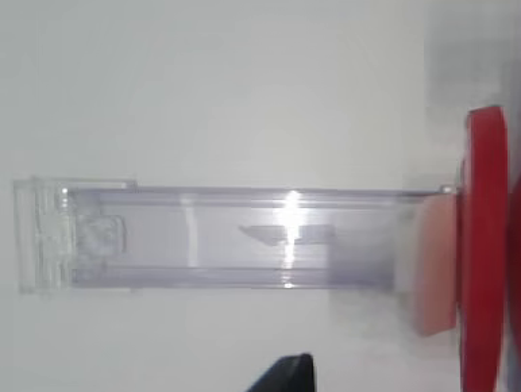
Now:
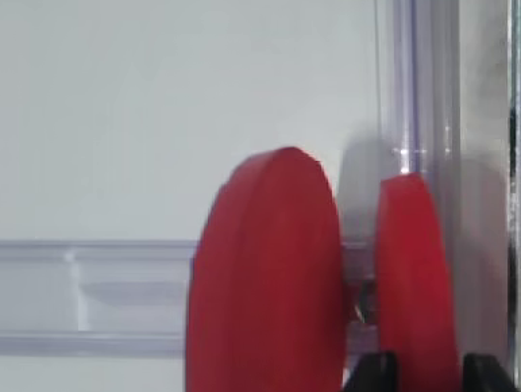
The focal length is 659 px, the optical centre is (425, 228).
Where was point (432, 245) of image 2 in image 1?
out of view
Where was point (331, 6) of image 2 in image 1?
out of view
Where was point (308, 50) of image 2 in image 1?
[452, 30]
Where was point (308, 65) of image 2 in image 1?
[452, 42]
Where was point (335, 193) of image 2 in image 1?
[468, 151]
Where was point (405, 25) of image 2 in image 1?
out of view
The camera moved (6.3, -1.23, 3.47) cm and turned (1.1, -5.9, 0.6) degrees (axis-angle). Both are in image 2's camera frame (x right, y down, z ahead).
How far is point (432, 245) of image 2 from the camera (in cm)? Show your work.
Match in image 1: out of view, so can't triangulate
Estimated depth ≈ 11.3 cm
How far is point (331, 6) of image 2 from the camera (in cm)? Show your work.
Match in image 1: out of view, so can't triangulate
Estimated depth ≈ 17.9 cm
